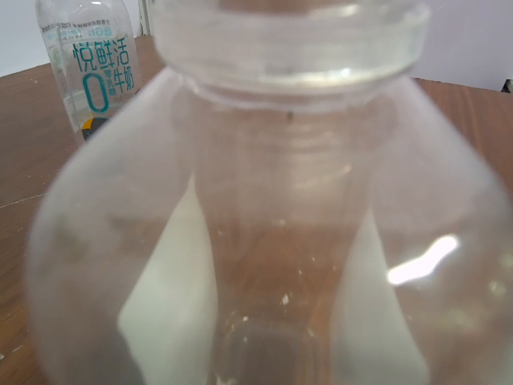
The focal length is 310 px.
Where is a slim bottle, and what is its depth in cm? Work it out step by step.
Position in the image: (82, 16)
Opposite edges: (44, 41), (128, 15)
Size in the image = sqrt((128 - 44)^2 + (41 - 15)^2) = 88 px
Real size ≈ 6.3 cm
Depth = focal length * real size / size in the image = 310 * 6.3 / 88 = 22.2 cm
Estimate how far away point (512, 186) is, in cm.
27.3
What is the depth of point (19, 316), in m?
0.17
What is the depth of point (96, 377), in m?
0.14
